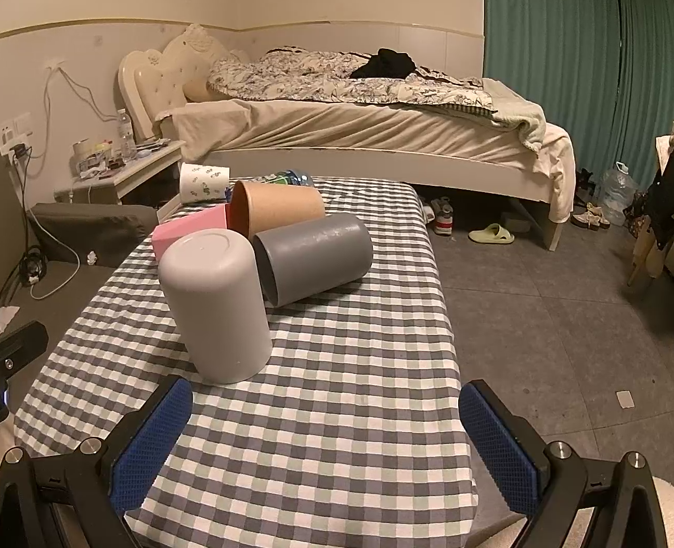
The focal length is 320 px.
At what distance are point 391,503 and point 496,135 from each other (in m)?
1.374

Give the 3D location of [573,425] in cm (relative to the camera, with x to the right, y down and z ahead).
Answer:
(67.6, 41.8, 64.5)

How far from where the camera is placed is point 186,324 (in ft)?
0.650

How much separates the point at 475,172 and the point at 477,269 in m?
0.408

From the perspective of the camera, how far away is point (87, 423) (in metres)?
0.180

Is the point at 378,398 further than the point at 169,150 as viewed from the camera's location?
No

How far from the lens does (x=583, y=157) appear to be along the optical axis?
2.367m

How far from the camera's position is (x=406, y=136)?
120.5cm

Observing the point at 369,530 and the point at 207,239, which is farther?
the point at 207,239

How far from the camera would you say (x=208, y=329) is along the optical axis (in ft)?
0.651

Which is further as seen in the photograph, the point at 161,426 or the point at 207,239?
the point at 207,239

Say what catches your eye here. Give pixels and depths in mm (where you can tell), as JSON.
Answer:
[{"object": "crushed plastic bottle", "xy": [287, 177]}, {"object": "dark grey cup", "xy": [315, 256], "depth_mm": 278}, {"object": "brown cup", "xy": [274, 206], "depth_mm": 308}, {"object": "light grey cup", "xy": [218, 306], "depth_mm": 191}]

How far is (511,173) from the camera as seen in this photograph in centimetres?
119.3

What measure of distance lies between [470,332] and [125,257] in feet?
3.429

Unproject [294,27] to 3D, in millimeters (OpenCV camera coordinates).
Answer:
(-338, -2100, 2121)

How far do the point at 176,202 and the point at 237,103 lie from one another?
1.718ft

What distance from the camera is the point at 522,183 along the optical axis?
1208mm

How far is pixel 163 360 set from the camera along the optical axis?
243mm
